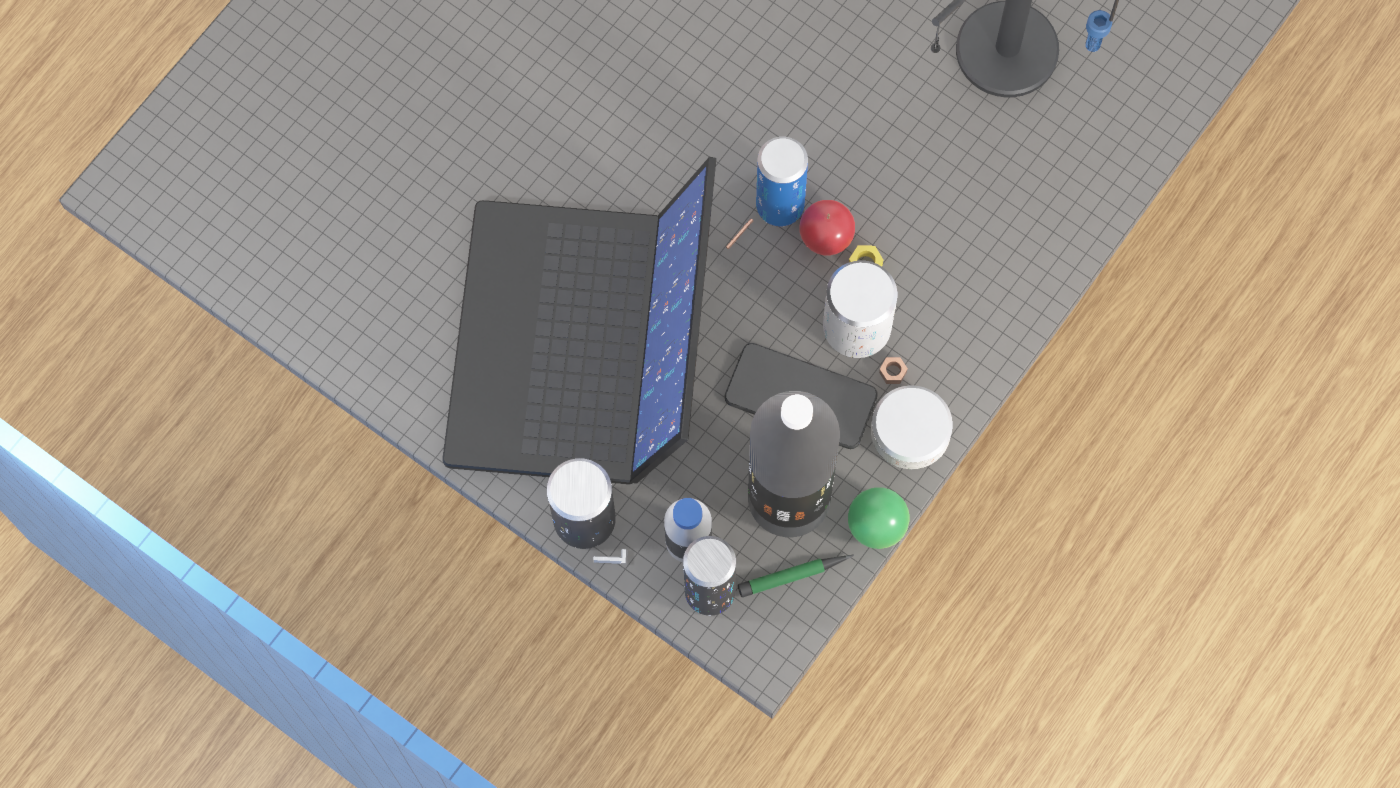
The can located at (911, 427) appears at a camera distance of 2.89 metres.
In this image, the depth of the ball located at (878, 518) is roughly 2.84 metres.
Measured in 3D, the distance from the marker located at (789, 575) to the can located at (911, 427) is 0.20 metres.
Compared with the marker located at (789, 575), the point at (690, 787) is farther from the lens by 0.61 metres.
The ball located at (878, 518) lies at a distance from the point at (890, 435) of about 0.10 metres.
